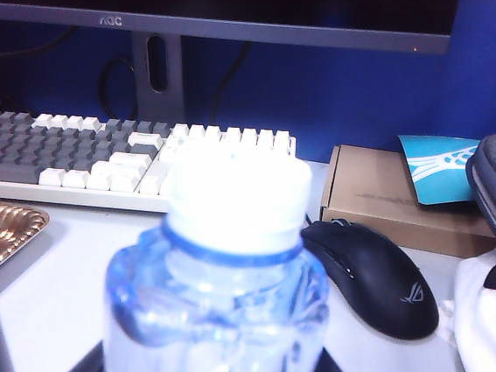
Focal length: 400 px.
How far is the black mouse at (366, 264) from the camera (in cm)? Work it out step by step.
True size ≈ 10.7 cm
Endpoints: (333, 220), (422, 337)
Apparent size = sqrt((422 - 333)^2 + (337 - 220)^2) = 147 px
Distance = focal length * true size / apparent size = 400 * 10.7 / 147 = 29.1 cm
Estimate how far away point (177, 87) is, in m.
0.503
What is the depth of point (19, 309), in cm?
28.1
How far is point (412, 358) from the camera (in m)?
0.258
